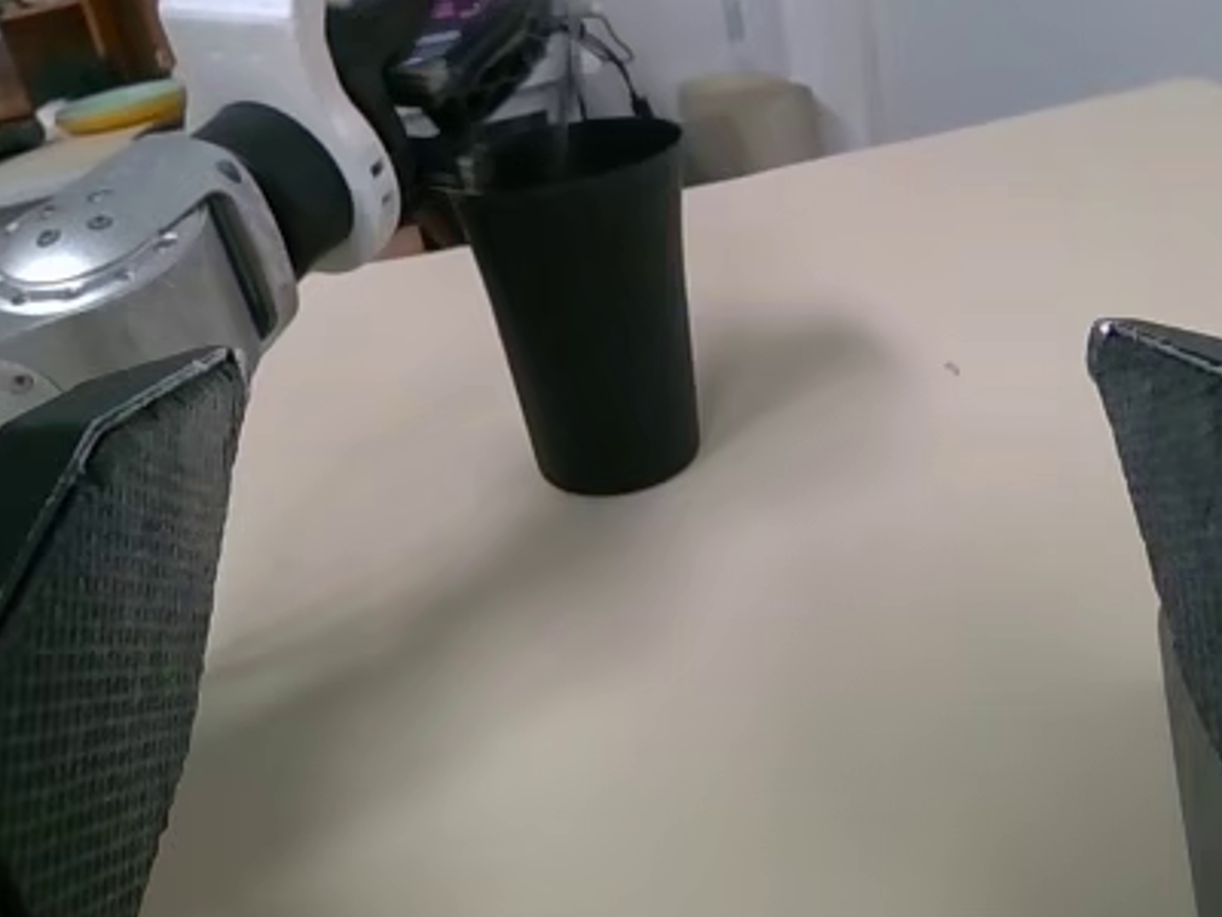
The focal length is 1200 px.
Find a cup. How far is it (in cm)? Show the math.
Position in the image: (600, 279)
Endpoints: (496, 314), (685, 302)
Apparent size = sqrt((685 - 496)^2 + (314 - 302)^2) = 189 px
Real size ≈ 6.1 cm
Distance from the camera = focal length * real size / apparent size = 1200 * 6.1 / 189 = 38.7 cm
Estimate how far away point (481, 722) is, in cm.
30.9
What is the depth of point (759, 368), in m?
0.464
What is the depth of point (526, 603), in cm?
35.4
